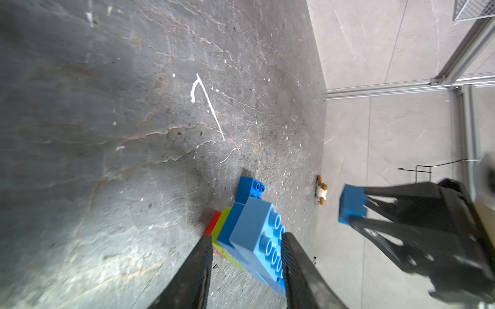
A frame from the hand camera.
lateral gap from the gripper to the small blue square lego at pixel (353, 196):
5 inches right.
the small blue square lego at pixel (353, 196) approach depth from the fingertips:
4 inches.
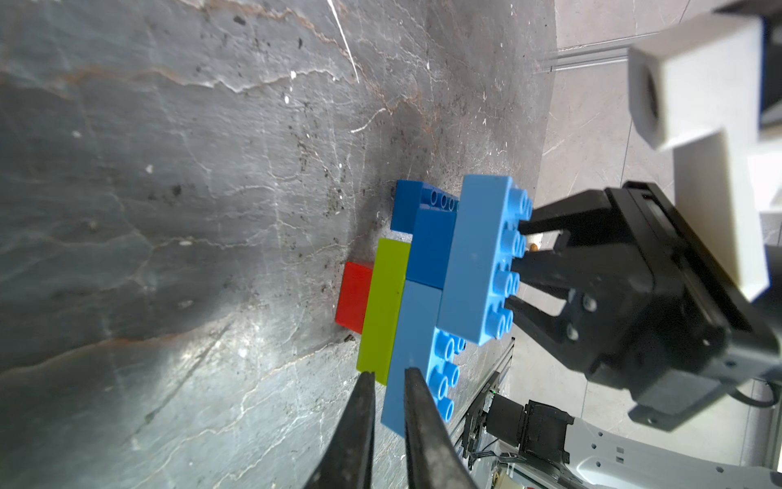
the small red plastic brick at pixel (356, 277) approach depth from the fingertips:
2 inches.
